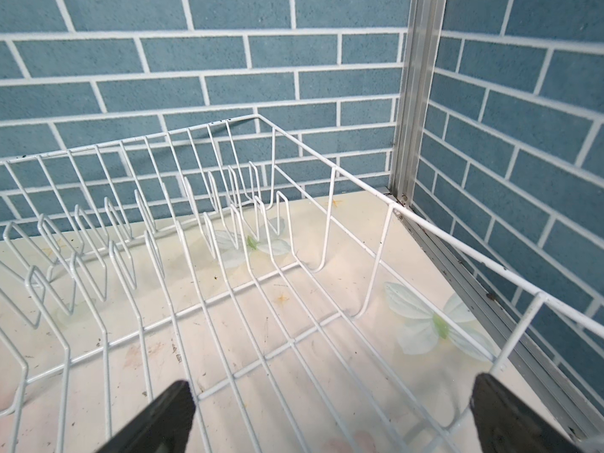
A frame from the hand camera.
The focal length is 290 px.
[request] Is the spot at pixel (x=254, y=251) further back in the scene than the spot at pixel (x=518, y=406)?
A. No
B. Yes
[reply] B.
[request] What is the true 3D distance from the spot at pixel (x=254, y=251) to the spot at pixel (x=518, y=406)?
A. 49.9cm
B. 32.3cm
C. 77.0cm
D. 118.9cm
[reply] B.
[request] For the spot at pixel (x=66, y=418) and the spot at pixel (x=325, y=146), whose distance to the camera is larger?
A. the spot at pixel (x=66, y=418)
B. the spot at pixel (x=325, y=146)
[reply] B.
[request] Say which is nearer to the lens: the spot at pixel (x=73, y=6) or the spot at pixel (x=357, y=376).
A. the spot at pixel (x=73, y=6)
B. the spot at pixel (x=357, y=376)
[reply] B.
